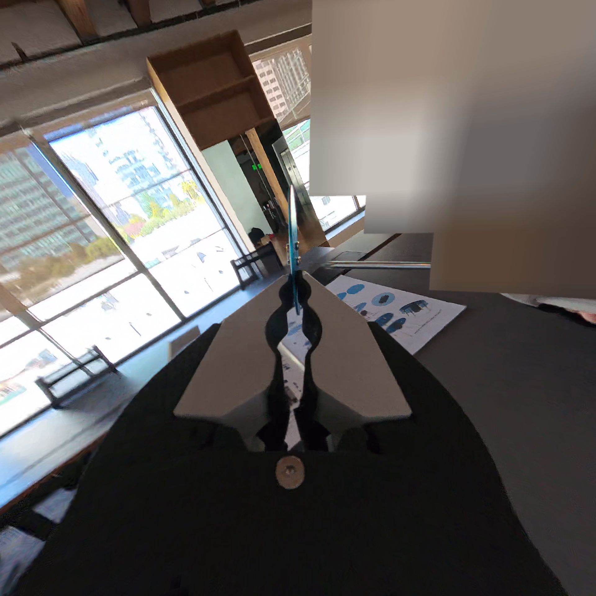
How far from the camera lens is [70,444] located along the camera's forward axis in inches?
50.22

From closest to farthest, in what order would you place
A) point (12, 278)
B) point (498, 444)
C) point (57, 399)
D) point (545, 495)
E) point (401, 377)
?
point (401, 377) → point (545, 495) → point (498, 444) → point (57, 399) → point (12, 278)

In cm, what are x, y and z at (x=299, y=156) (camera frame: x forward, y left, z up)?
(371.6, -2.1, 209.7)

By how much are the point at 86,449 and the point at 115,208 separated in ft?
8.687

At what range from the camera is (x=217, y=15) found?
8.443 ft

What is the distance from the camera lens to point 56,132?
241.6 centimetres

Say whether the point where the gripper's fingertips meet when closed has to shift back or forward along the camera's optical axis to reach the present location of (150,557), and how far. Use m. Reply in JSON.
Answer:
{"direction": "back", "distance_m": 0.113}

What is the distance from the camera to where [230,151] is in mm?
2730

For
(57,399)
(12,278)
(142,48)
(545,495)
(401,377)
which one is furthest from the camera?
(12,278)

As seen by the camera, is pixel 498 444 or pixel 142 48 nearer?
pixel 498 444

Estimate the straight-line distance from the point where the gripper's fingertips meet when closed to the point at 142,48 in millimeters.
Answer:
3644

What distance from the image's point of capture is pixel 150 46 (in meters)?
2.451

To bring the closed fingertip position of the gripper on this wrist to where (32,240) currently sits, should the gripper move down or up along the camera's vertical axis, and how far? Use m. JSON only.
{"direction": "up", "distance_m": 0.585}

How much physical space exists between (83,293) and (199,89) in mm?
2628

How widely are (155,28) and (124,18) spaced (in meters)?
0.592

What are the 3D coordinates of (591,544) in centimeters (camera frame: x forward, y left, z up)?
(14.4, -16.9, -14.1)

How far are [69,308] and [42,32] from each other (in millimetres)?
2539

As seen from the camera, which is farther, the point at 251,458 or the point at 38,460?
the point at 38,460

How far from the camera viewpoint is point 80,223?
2748 millimetres

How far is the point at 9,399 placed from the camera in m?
2.812

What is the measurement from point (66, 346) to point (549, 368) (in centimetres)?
404.6

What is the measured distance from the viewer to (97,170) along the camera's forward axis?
2712 millimetres

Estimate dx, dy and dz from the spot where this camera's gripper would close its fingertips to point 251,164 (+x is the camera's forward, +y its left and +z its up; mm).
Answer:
(2696, 532, 1501)

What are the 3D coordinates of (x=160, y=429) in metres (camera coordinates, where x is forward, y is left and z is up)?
(0.062, 0.034, -0.033)

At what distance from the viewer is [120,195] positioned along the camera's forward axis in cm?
285.8

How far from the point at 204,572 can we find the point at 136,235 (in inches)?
143.13

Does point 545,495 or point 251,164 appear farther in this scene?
point 251,164
